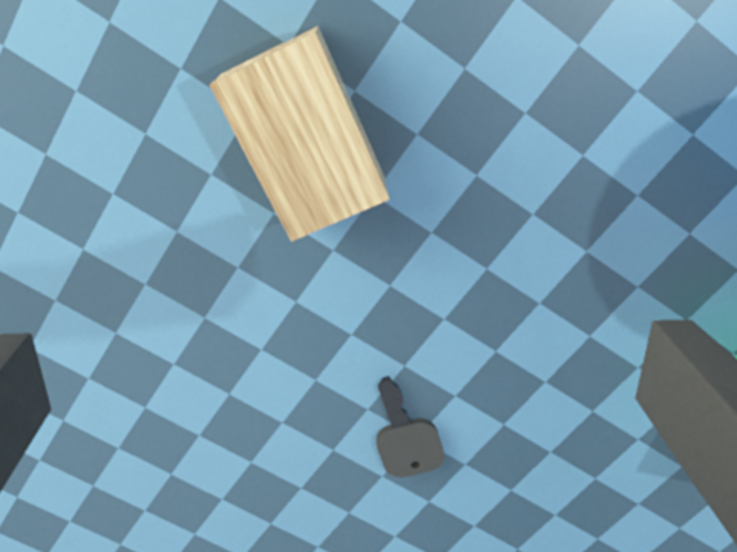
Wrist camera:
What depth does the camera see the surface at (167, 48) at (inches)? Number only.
8.5
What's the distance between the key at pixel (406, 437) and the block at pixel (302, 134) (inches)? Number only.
5.6
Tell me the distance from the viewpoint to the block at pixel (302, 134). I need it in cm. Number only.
20.6
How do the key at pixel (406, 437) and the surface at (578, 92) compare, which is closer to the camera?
surface at (578, 92)
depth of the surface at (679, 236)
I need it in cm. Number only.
25.2
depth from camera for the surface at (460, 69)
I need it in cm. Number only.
22.3
